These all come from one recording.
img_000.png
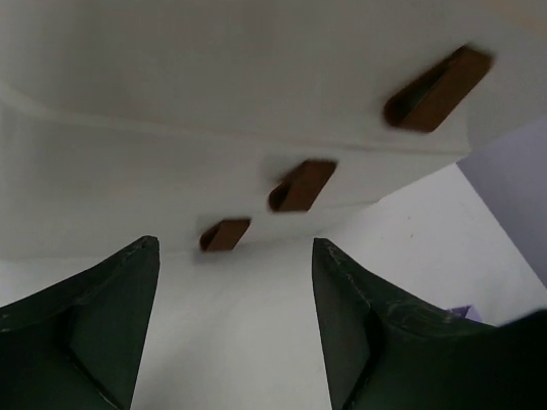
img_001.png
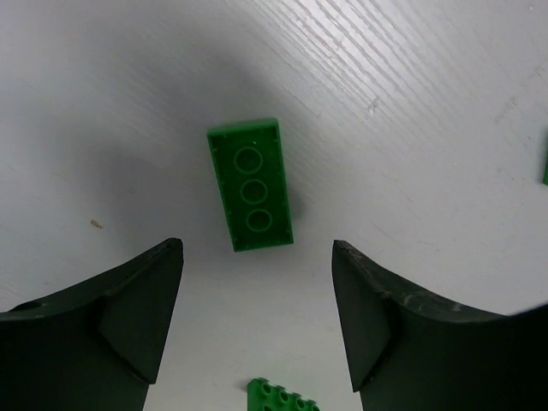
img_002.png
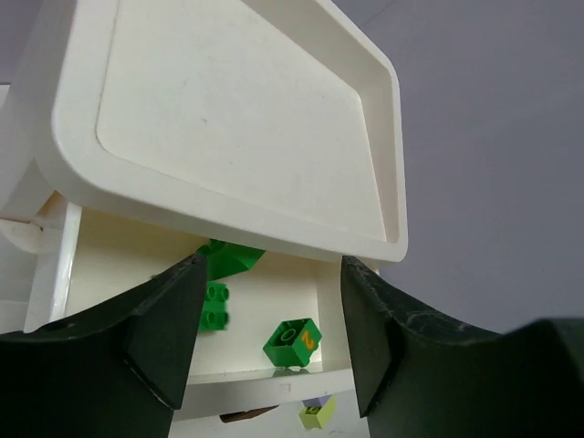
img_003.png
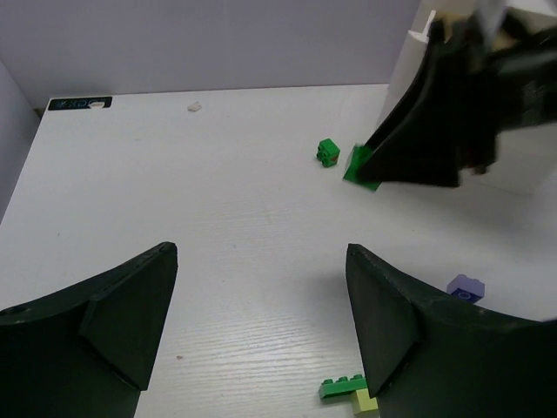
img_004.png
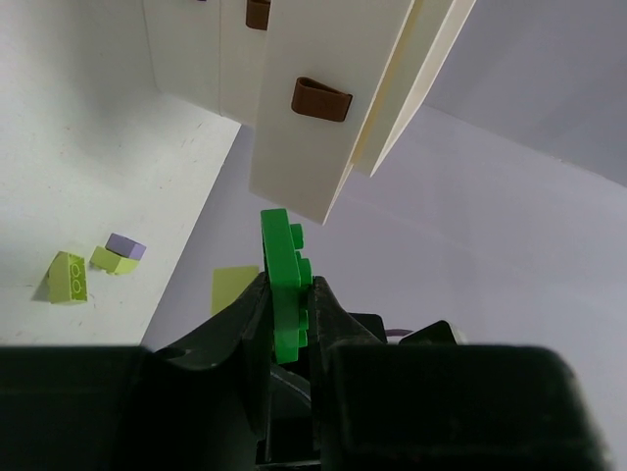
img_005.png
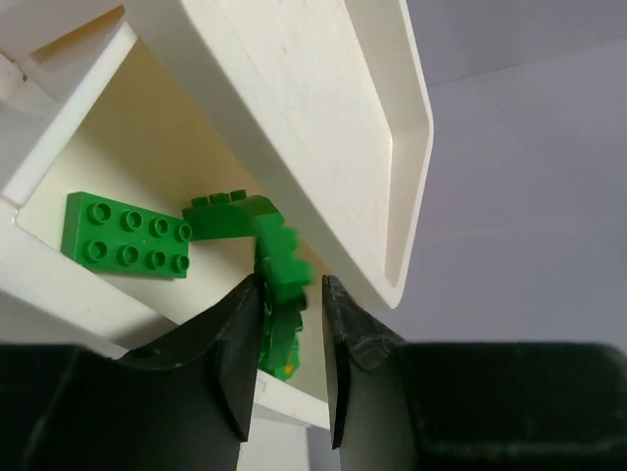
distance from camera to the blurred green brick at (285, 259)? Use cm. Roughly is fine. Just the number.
14
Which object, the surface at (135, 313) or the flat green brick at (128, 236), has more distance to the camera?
flat green brick at (128, 236)
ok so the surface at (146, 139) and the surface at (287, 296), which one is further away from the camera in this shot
surface at (146, 139)
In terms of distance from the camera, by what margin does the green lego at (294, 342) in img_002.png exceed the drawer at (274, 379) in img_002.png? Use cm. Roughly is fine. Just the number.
7
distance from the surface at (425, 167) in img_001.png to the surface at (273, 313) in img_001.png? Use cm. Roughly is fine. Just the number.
13
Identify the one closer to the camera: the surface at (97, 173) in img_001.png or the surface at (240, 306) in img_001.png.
surface at (97, 173) in img_001.png
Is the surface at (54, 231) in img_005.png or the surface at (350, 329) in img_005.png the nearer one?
surface at (350, 329) in img_005.png
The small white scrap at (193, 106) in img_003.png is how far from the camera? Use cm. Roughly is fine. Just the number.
63
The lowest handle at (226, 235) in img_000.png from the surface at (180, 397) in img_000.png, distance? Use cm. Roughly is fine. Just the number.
10
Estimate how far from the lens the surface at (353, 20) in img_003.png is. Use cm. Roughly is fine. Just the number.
60
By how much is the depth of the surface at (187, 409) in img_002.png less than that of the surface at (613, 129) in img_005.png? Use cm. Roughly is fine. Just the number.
36
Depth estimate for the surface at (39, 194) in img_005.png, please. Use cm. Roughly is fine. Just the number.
15
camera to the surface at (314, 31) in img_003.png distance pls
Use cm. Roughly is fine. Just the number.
61
